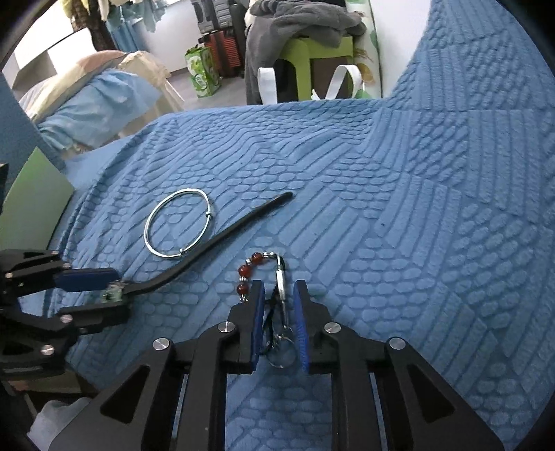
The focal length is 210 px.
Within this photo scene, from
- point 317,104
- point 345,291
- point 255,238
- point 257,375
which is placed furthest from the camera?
point 317,104

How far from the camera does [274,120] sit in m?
0.219

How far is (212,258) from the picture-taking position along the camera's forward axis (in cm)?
14.7

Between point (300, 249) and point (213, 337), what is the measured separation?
89mm

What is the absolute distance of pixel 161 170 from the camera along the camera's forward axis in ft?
0.654

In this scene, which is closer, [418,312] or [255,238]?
[418,312]

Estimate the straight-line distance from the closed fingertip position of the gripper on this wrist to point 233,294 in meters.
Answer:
0.029

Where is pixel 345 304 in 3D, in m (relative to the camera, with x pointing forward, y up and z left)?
(0.124, -0.046, -0.045)

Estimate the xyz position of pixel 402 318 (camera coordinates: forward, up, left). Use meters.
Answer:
(0.111, -0.057, -0.082)

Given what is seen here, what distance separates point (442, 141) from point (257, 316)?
6.65 inches

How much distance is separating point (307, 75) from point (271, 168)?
46.2 cm

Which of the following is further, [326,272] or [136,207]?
[136,207]

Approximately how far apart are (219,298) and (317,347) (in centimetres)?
8.2

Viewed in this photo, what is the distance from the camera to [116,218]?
175 mm

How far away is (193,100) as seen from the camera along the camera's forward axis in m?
1.182

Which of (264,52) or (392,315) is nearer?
(392,315)

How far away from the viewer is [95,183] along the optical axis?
19.0 cm

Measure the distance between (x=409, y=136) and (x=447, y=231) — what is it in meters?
0.091

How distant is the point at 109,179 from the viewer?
20.3 cm

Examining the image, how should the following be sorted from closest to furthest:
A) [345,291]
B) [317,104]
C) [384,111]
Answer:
[345,291]
[384,111]
[317,104]

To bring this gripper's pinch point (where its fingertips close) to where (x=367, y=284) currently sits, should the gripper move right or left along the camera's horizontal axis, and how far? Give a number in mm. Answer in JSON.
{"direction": "right", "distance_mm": 60}

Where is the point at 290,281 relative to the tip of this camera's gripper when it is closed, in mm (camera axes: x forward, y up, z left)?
(5, 4, -9)

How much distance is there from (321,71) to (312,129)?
433mm

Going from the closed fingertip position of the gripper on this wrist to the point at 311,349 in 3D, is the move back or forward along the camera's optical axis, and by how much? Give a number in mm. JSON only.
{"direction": "back", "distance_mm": 60}

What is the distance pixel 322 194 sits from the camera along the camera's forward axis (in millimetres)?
165

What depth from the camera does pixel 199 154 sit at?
0.203m

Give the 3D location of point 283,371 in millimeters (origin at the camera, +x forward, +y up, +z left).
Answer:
(107, -83, -5)
